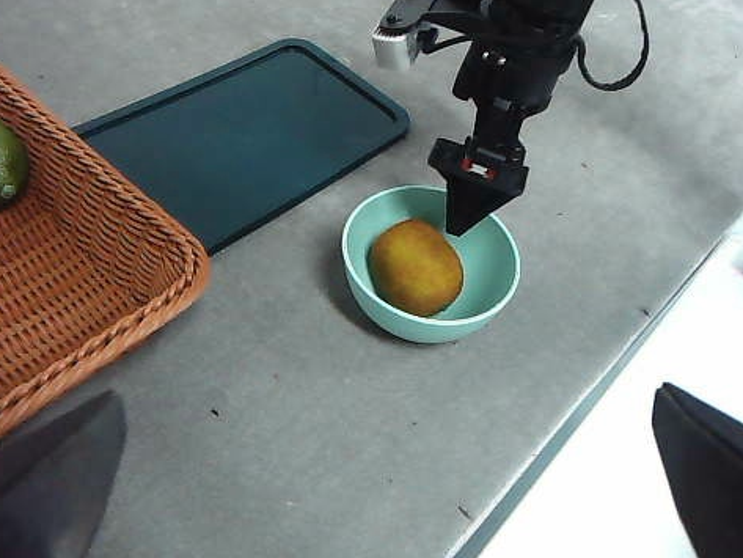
**Is the strip of image to the left of the brown wicker basket at (60, 280) narrower than the strip to its right?**
yes

**If a curtain were drawn across the photo starting from the left edge, would the mint-teal bowl at (490, 256) be hidden before the centre is?**
no

